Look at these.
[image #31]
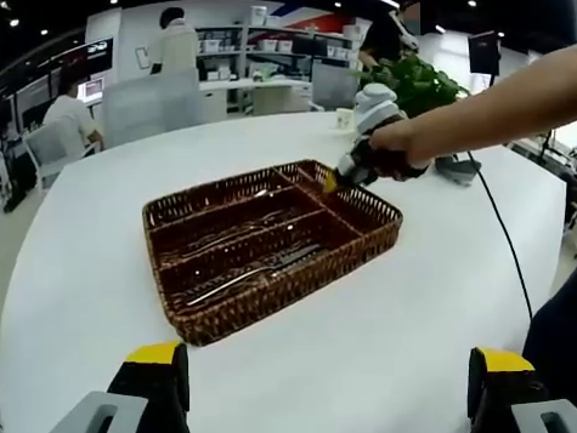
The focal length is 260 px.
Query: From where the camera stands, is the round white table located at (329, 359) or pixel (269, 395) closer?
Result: That's pixel (269, 395).
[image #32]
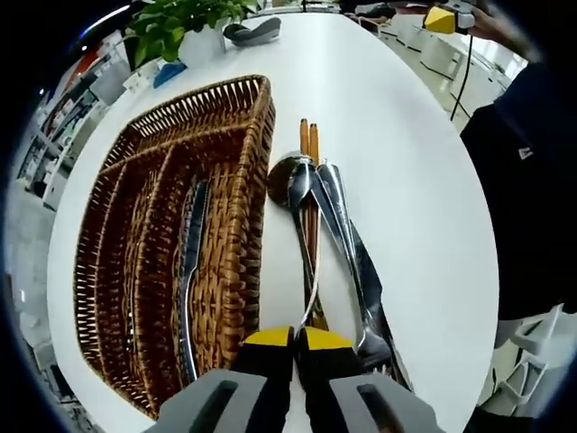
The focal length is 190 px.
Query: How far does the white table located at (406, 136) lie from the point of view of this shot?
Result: About 0.185 meters from the camera.
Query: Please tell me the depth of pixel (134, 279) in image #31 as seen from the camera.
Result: Estimated at 0.312 meters.
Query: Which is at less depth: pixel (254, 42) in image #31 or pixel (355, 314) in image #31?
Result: It looks like pixel (355, 314) in image #31 is nearer.
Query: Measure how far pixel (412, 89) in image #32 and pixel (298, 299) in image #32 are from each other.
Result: 0.376 meters
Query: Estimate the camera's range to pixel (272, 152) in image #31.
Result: I'd say 0.697 meters.
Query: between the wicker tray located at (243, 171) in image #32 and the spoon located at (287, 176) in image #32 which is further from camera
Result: The spoon is the more distant one.
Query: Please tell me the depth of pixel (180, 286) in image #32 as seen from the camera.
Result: About 0.140 meters from the camera.
